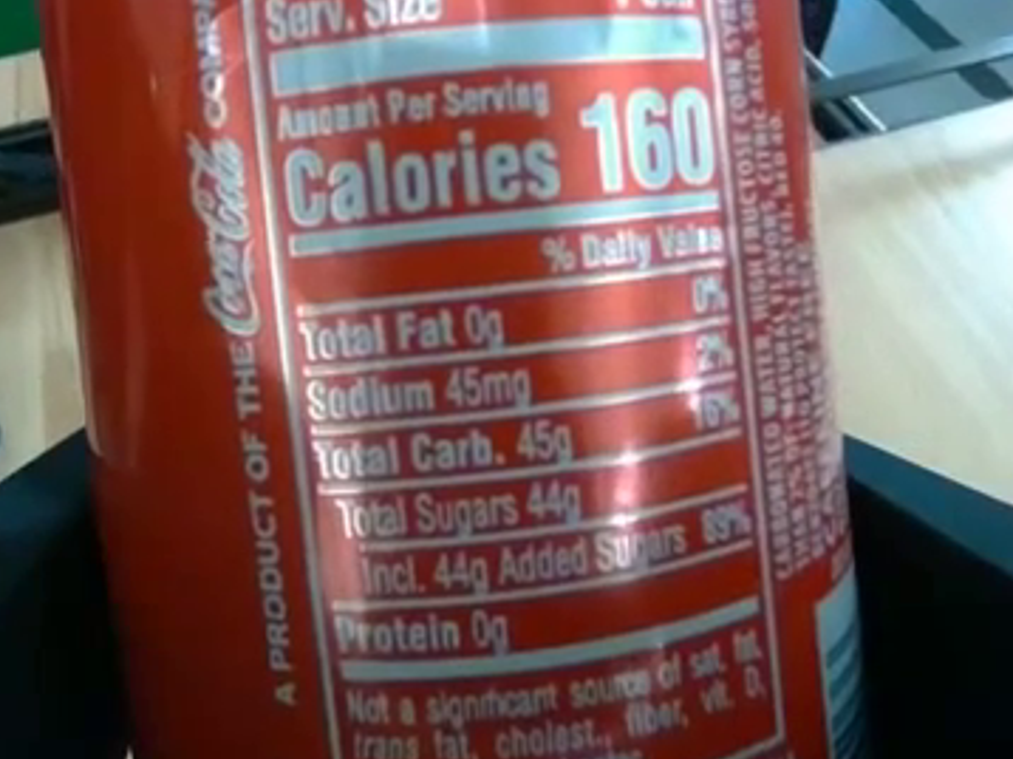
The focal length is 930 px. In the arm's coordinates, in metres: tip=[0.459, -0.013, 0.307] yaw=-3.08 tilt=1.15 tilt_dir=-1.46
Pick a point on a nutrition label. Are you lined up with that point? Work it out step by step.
Nutrition label: at (473, 298)
Going straight down, the gripper lands at: (486, 448)
Gap right in the image ≈ 0.000 m
Gap up in the image ≈ -0.021 m (as if seen from straight overhead; perspective puts the point's pixel above the landing spot)
Image right, in the arm's axes = (cos(yaw), sin(yaw)) = (cos(-3.08), sin(-3.08)) = (-0.998, -0.062)
Image up, in the arm's axes = (-sin(yaw), cos(yaw)) = (0.062, -0.998)
Move = gap right * image right + gap up * image up = 0.000 * (-0.998, -0.062) + (-0.021) * (0.062, -0.998) = (-0.001, 0.021) m
New position = tip + move = (0.459, -0.013) + (-0.001, 0.021) = (0.458, 0.008) m
Length of the move = sqrt((-0.001)^2 + 0.021^2) = 0.021 m
Lined up (within 0.02 m)? 0.021 >= 0.02, so no
